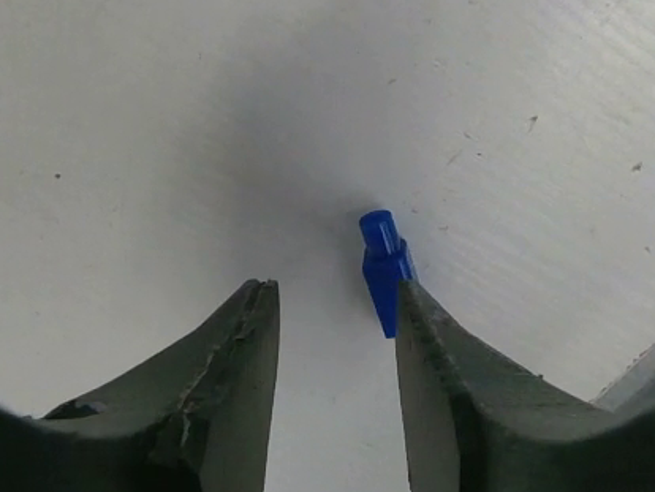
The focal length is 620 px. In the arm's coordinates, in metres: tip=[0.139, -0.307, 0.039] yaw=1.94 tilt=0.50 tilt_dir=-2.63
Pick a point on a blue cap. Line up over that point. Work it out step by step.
Blue cap: pixel (386, 250)
Where the gripper would land: (344, 250)
Error right in the picture ≈ 0.012 m
Error up in the picture ≈ 0.005 m
Picture right, in the arm's axes = (cos(yaw), sin(yaw)) = (cos(1.94), sin(1.94)) = (-0.361, 0.933)
Picture up, in the arm's axes = (-sin(yaw), cos(yaw)) = (-0.933, -0.361)
Move = error right × picture right + error up × picture up = 0.012 × (-0.361, 0.933) + 0.005 × (-0.933, -0.361) = (-0.009, 0.009) m
New position = tip + move = (0.139, -0.307) + (-0.009, 0.009) = (0.130, -0.298) m
Length of the move = √((-0.009)² + 0.009²) = 0.013 m
Lined up before moving (within 0.02 m)? 0.013 < 0.02, so yes
